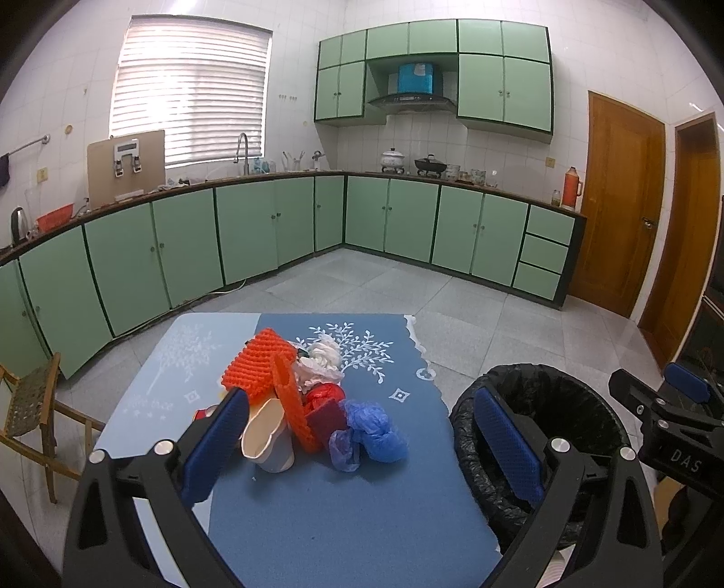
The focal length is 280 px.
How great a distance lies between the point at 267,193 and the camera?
1771 mm

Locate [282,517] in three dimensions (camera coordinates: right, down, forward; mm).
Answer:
(-89, 235, 234)

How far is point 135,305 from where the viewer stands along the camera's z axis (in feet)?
3.967

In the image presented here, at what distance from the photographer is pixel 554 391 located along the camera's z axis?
0.425 metres

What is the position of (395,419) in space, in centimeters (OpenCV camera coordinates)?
(4.8, 16.3, 37.7)

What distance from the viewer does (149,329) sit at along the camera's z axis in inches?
52.39

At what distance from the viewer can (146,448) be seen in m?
0.269

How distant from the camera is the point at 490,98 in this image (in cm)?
151.1

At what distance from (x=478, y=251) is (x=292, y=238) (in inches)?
58.60

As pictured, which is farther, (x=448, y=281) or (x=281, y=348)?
(x=448, y=281)

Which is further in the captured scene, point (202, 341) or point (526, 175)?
point (526, 175)

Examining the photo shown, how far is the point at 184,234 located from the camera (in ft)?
4.502

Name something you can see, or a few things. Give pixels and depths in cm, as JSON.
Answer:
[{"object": "blue-clothed worktop", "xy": [344, 511], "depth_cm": 25.0}, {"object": "paper cup", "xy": [266, 440], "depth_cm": 26.5}]

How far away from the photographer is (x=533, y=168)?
1.897 m

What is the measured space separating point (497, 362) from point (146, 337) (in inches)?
76.89

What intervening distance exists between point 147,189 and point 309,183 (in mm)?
1282

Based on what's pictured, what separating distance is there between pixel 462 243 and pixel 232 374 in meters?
2.075

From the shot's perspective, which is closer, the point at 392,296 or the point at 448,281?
the point at 392,296
